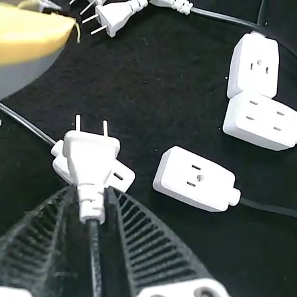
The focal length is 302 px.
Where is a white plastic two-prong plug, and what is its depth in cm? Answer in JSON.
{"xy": [90, 152], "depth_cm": 12.7}
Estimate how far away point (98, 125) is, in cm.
21.9
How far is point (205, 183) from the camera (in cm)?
19.8
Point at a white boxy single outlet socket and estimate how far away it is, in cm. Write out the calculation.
Pixel: (194, 179)
Edges: (159, 165), (239, 199)
Apparent size = √((239 − 159)² + (199 − 165)²) = 87 px
Actual size ≈ 5.8 cm
Distance = focal length × actual size ÷ apparent size = 302 × 5.8 ÷ 87 = 20.1 cm
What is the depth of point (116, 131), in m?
0.220
